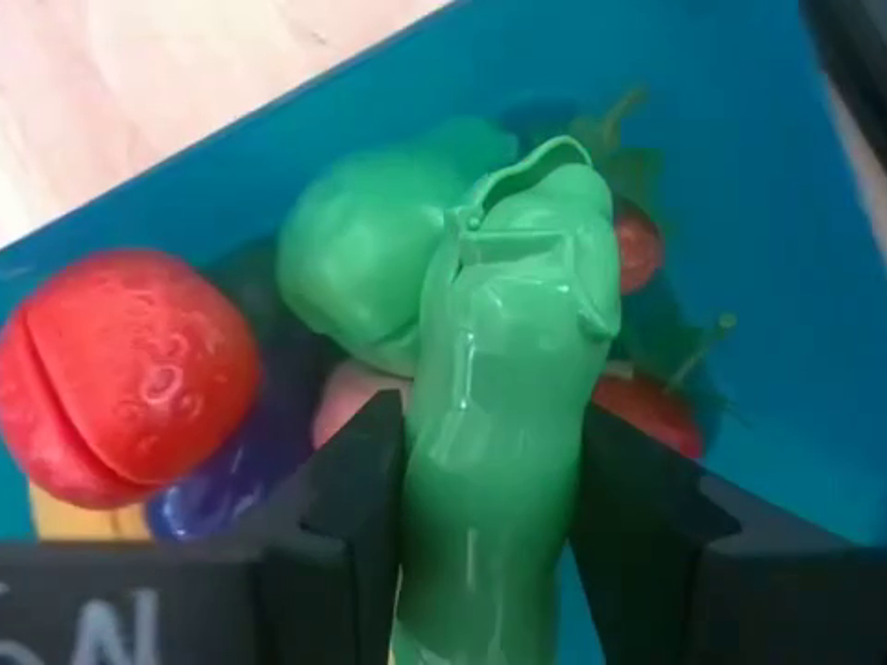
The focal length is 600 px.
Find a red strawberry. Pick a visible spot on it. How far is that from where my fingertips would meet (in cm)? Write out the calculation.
Where the fingertips would meet: pixel (470, 431), depth ≈ 10.9 cm
Red strawberry: pixel (119, 377), depth ≈ 9.0 cm
Ahead = object depth - fingertip depth = 9.0 - 10.9 = -1.9 cm
Right of the fingertips ≈ -5.5 cm
Down from the fingertips ≈ -1.1 cm
Straight-line distance = √(ahead² + right² + down²) = √((-1.9)² + (-5.5)² + (-1.1)²) = 5.9 cm
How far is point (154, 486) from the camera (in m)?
0.097
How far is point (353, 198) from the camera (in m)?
0.113
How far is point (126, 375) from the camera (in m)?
0.090
